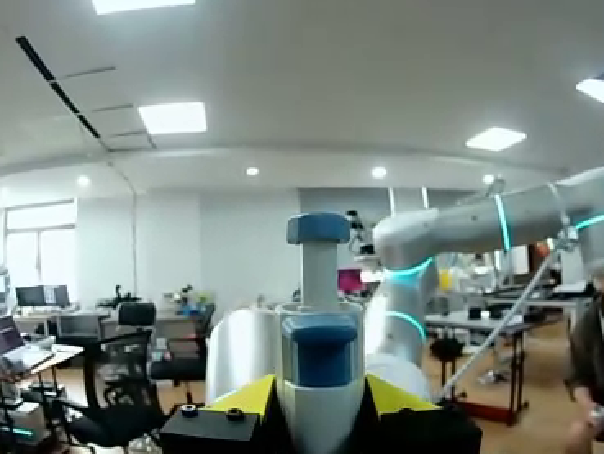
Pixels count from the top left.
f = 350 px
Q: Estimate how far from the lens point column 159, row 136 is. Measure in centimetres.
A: Around 339cm.
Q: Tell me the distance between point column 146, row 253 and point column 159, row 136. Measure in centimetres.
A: The distance is about 216cm.
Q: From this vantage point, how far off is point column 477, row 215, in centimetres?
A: Point column 477, row 215 sits about 55cm away.
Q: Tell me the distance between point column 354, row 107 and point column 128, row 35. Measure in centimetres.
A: My estimate is 213cm.
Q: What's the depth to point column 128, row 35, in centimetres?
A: Close to 173cm.
